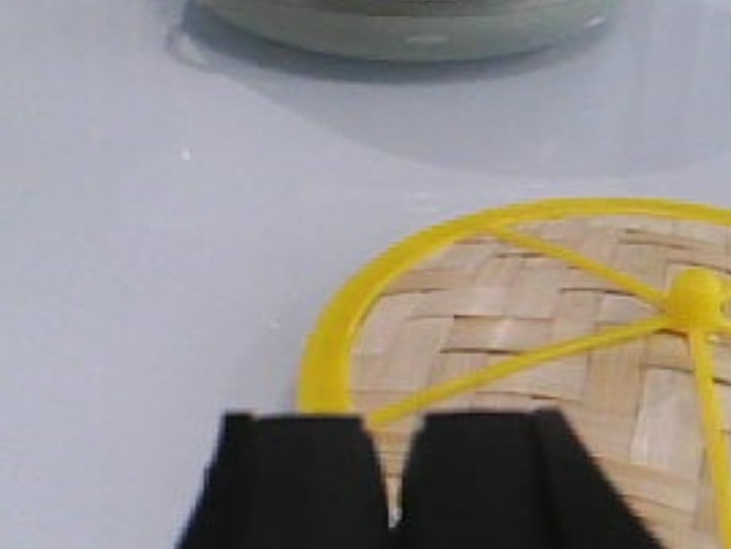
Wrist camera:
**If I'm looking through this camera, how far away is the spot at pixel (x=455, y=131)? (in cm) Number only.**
56.8

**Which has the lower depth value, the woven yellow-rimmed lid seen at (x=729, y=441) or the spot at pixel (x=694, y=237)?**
woven yellow-rimmed lid seen at (x=729, y=441)

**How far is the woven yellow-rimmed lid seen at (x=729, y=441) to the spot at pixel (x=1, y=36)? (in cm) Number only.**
42.6

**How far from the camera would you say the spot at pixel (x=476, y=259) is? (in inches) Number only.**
17.0

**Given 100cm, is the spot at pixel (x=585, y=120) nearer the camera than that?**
Yes

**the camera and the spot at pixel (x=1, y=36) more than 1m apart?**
No

